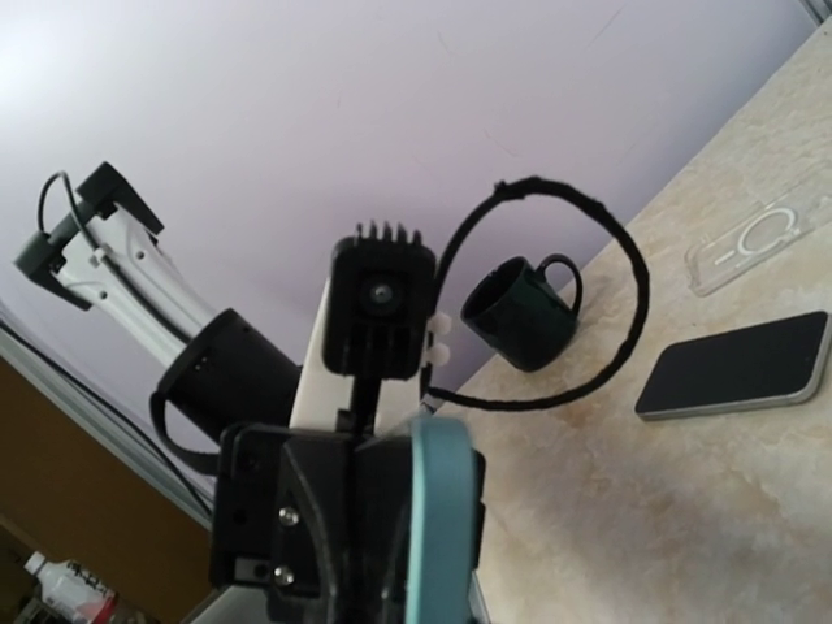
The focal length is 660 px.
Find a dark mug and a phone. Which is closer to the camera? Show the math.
Dark mug: at (512, 311), depth: about 62.1 cm
Phone: at (767, 364), depth: about 39.0 cm
Compare the depths: 39.0 < 62.1
Answer: phone
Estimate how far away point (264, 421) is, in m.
0.304
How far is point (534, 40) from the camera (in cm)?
73.1
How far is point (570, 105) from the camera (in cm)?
75.5
